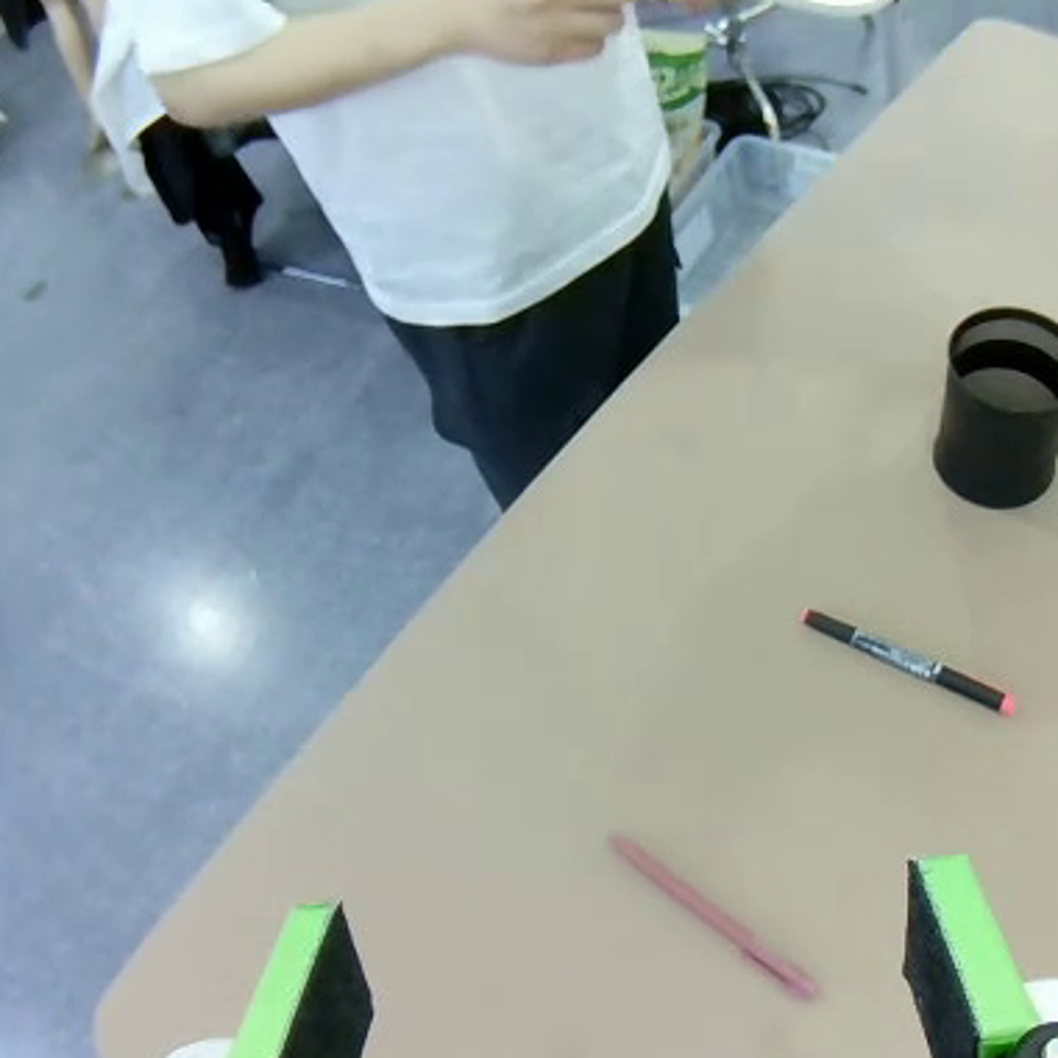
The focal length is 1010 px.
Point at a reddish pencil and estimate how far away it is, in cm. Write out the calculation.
Location: (711, 914)
Endpoints: (611, 836), (814, 997)
Size in pixels = sqrt((814 - 611)^2 + (997 - 836)^2) = 259 px
Actual size: about 14.3 cm
Depth = focal length * actual size / size in pixels = 1010 * 14.3 / 259 = 55.8 cm
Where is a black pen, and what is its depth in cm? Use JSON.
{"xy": [909, 664], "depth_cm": 57.0}
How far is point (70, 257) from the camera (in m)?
2.58
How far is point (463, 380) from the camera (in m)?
0.95
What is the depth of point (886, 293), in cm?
70.9
